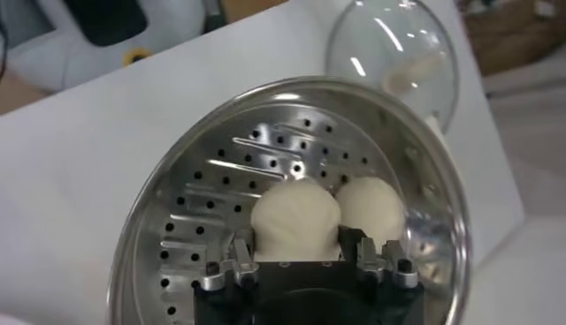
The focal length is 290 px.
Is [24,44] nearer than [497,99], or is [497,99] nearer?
[24,44]

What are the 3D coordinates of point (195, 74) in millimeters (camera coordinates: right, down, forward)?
(-123, -127, 396)

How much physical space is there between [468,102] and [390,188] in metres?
0.421

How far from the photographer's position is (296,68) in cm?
45.3

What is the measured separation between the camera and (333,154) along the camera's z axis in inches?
11.84

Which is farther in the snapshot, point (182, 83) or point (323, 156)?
point (182, 83)

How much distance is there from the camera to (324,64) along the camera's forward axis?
0.469 metres

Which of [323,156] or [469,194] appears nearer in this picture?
[323,156]

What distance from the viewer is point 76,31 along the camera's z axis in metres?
0.738

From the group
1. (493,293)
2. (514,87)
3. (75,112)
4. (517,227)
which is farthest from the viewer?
(514,87)

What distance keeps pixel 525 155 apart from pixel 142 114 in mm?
1019

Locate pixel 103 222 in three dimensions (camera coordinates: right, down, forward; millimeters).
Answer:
(-222, 67, 352)

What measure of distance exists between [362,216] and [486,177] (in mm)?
476

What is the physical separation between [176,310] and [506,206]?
685 millimetres

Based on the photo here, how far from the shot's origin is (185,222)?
9.68 inches

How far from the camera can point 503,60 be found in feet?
3.949

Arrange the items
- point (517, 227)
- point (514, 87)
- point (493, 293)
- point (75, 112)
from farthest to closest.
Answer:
point (514, 87), point (517, 227), point (493, 293), point (75, 112)

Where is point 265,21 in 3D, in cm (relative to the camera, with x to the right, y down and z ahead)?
(-2.9, -22.0, 43.5)

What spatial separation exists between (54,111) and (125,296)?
0.269 meters

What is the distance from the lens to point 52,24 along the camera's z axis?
2.391 feet

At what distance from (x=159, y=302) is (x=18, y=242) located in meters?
0.213

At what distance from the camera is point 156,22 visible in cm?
82.3

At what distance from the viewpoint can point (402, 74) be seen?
17.96 inches
